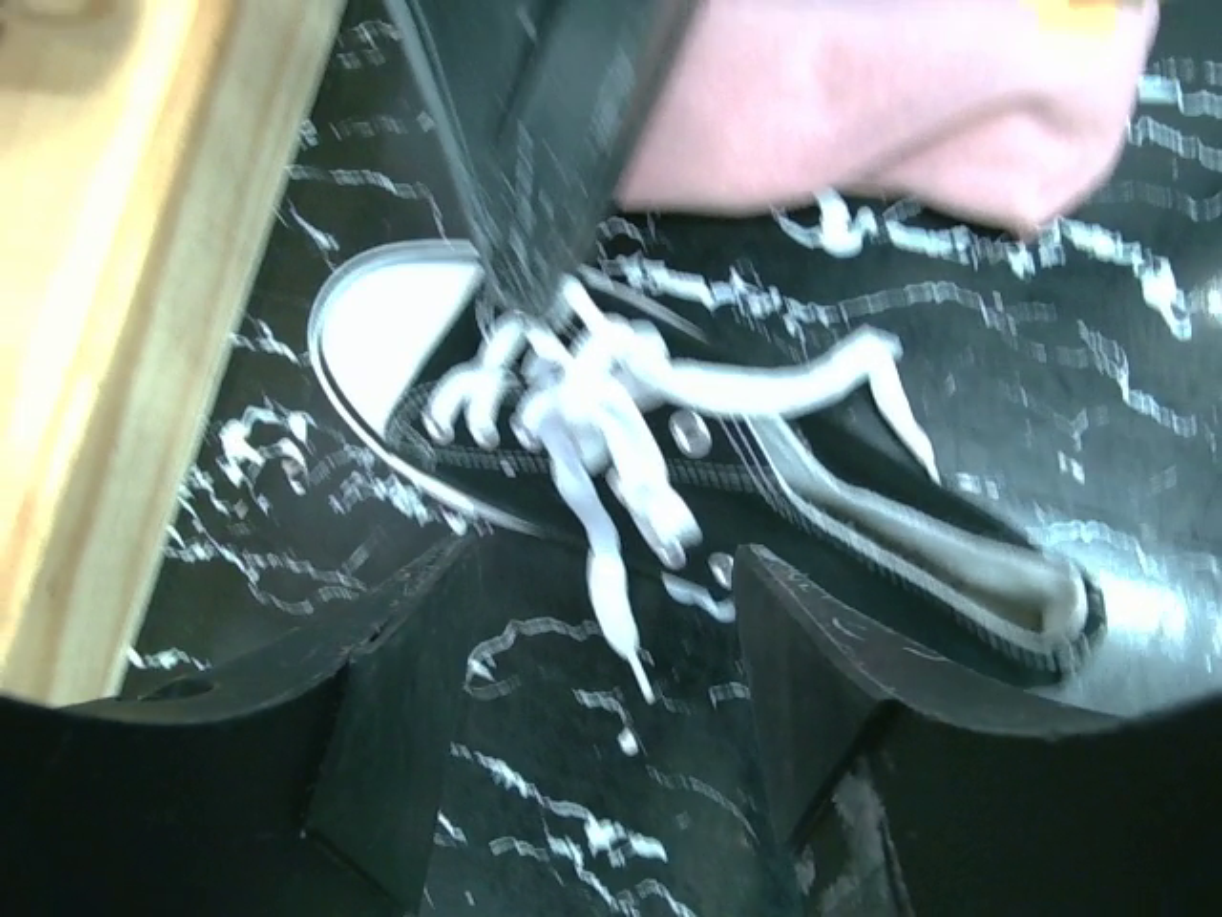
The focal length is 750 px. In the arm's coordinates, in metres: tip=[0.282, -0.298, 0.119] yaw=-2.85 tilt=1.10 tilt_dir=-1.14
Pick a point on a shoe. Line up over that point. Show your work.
Shoe: pixel (676, 453)
Going straight down, the gripper lands at: (685, 590)
Offset right in the picture ≈ 0.007 m
Offset up in the picture ≈ 0.032 m
Picture right, in the arm's axes = (cos(yaw), sin(yaw)) = (cos(-2.85), sin(-2.85)) = (-0.958, -0.287)
Picture up, in the arm's axes = (-sin(yaw), cos(yaw)) = (0.287, -0.958)
Move = offset right * picture right + offset up * picture up = 0.007 * (-0.958, -0.287) + 0.032 * (0.287, -0.958) = (0.002, -0.033) m
Target = tip + move = (0.282, -0.298) + (0.002, -0.033) = (0.284, -0.331) m
Length of the move = sqrt(0.002^2 + (-0.033)^2) = 0.033 m
Lined up before the move (within 0.02 m)? 0.033 >= 0.02, so no
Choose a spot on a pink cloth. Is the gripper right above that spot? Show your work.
Pink cloth: pixel (982, 109)
Going straight down, the gripper lands at: (685, 590)
Offset right in the picture ≈ 0.097 m
Offset up in the picture ≈ 0.143 m
Picture right, in the arm's axes = (cos(yaw), sin(yaw)) = (cos(-2.85), sin(-2.85)) = (-0.958, -0.287)
Picture up, in the arm's axes = (-sin(yaw), cos(yaw)) = (0.287, -0.958)
Move = offset right * picture right + offset up * picture up = 0.097 * (-0.958, -0.287) + 0.143 * (0.287, -0.958) = (-0.052, -0.165) m
Target = tip + move = (0.282, -0.298) + (-0.052, -0.165) = (0.230, -0.463) m
Length of the move = sqrt((-0.052)^2 + (-0.165)^2) = 0.173 m
Lined up (within 0.02 m)? 0.173 >= 0.02, so no
